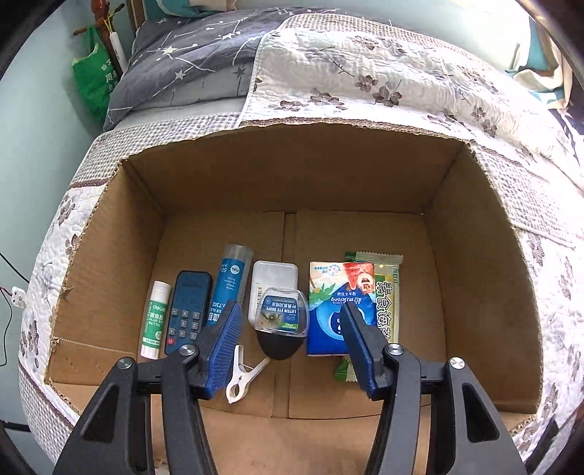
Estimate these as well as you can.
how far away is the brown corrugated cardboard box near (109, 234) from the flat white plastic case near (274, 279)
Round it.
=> 16 centimetres.
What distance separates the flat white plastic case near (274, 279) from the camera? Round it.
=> 18 centimetres.
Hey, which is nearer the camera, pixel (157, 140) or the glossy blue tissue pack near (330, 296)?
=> The glossy blue tissue pack near (330, 296).
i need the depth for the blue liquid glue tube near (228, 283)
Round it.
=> 19 centimetres.
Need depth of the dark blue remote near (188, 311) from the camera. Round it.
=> 19 centimetres.
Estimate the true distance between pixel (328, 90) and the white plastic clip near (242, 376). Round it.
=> 50 centimetres.
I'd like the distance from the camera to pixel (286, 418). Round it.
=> 16 centimetres.
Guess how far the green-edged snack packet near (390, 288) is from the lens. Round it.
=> 18 centimetres.
